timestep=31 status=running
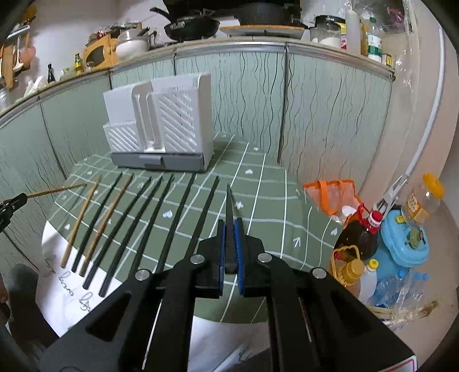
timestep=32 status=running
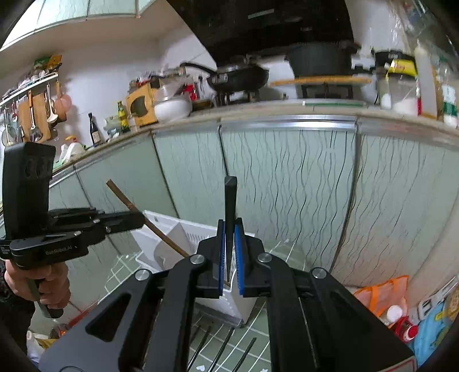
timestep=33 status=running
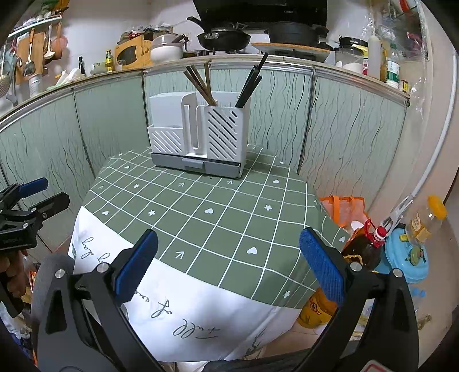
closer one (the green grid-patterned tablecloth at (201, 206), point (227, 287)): point (227, 287)
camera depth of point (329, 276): 0.068m
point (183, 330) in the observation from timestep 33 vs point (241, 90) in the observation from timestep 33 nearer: point (183, 330) in the observation from timestep 33
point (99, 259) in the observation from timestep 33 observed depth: 0.209m
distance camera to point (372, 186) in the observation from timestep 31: 0.572m
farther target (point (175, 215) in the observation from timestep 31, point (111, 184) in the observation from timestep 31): point (111, 184) in the observation from timestep 31
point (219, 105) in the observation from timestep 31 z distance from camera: 0.665m
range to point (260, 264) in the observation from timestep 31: 0.076m
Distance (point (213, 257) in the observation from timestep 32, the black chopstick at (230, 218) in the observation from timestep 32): 0.030m
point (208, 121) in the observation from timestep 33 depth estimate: 0.347m
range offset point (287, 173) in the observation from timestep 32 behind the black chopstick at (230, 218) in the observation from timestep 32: 0.421m
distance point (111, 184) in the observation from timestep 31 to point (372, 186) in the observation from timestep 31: 0.907m
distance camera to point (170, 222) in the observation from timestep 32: 0.299m
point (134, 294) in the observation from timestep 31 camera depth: 0.053m
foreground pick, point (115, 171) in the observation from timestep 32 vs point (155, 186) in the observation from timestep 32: point (115, 171) in the observation from timestep 32
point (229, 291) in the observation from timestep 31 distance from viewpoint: 0.165m
